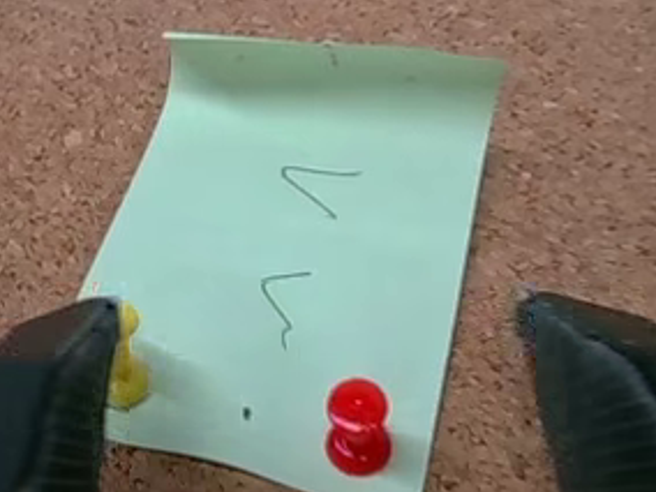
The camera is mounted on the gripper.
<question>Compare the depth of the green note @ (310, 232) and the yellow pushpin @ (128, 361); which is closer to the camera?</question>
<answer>yellow pushpin</answer>
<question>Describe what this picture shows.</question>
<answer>A pale green note with a few pen marks lies on a brown cork surface with a red pushpin and a yellow pushpin, between two dark gripper fingers.</answer>
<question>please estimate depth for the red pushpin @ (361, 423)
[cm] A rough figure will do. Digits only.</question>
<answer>10</answer>
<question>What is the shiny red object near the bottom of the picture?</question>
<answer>A pushpin</answer>
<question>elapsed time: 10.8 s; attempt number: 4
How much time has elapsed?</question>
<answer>The elapsed time is 10.8 s.</answer>
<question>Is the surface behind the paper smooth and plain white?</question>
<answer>No, the surface is speckled brown and looks like cork.</answer>
